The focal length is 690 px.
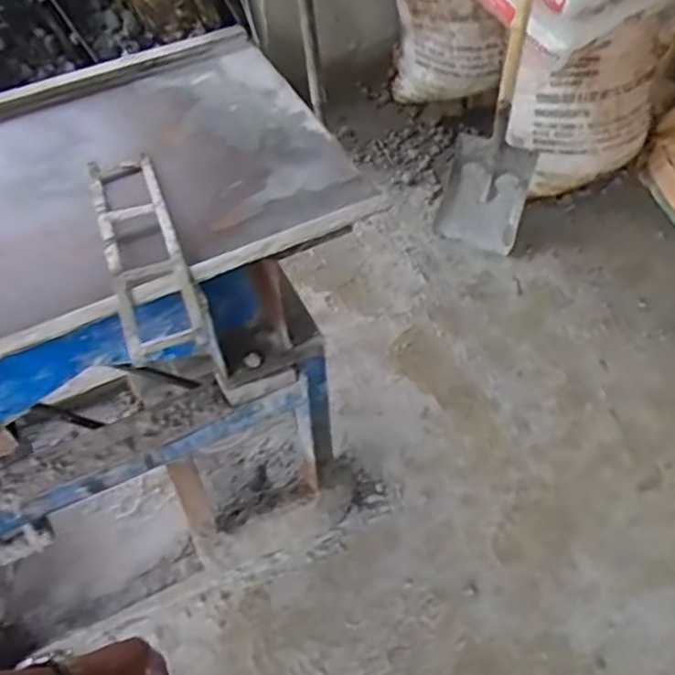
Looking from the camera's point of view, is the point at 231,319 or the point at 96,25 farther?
the point at 96,25

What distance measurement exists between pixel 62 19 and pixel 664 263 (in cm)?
204.4

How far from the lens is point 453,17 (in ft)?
6.972

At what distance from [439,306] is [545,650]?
90.9 cm

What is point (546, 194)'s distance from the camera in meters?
2.178

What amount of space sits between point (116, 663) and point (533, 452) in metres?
1.232

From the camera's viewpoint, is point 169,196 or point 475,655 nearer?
point 169,196

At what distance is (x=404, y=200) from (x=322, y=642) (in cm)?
135.5

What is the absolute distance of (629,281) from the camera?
6.571ft

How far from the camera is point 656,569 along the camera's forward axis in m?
1.454

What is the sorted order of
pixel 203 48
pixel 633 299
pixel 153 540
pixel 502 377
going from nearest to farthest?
pixel 203 48 → pixel 153 540 → pixel 502 377 → pixel 633 299

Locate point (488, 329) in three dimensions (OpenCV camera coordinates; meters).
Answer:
(0.411, -0.021, 1.885)

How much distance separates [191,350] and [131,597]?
713 millimetres

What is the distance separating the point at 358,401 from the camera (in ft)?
5.749

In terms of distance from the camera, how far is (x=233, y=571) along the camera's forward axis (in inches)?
58.09

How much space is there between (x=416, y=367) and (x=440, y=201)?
2.009ft

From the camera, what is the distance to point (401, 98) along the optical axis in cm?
239.8

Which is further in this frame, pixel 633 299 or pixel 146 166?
pixel 633 299

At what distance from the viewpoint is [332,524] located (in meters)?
1.526

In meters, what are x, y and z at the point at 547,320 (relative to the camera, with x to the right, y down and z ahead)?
(0.574, -0.046, 1.901)

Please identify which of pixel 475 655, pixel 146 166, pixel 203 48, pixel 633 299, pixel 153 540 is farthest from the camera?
pixel 633 299

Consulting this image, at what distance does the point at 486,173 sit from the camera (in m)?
2.063

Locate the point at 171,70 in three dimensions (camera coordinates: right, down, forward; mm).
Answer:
(-271, -435, 1134)
